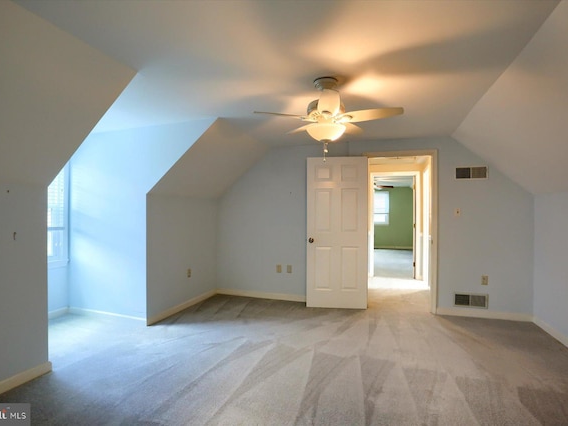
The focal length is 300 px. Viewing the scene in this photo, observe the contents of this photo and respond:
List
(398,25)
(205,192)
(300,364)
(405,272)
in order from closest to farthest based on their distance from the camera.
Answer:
(398,25), (300,364), (205,192), (405,272)

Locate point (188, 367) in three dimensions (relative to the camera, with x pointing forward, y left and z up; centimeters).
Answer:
(250, 79, -127)

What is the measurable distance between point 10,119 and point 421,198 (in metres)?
6.00

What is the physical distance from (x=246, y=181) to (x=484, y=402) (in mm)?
3666

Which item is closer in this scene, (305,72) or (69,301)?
(305,72)

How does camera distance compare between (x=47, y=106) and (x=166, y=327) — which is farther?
(x=166, y=327)

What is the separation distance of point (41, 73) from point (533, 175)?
4299mm

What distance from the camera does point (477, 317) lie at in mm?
3759

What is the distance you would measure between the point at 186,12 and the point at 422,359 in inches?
121

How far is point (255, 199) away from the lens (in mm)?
4621

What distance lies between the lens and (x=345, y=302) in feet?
13.4

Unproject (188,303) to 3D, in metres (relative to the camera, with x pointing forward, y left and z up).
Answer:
(4.08, 1.28, -1.21)

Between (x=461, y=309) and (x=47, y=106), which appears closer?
(x=47, y=106)

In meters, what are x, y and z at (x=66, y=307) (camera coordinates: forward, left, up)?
(3.81, 2.74, -1.19)

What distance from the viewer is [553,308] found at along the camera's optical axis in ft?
10.6

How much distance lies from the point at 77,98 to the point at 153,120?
1218 millimetres

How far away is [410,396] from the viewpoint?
214 cm

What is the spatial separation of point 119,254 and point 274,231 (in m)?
2.05

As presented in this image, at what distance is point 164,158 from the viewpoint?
131 inches

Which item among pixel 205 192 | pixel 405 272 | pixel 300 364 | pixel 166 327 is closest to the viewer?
pixel 300 364

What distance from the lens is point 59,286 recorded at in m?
3.74

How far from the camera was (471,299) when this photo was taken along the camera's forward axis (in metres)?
3.81

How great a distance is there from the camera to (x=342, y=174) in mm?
4102
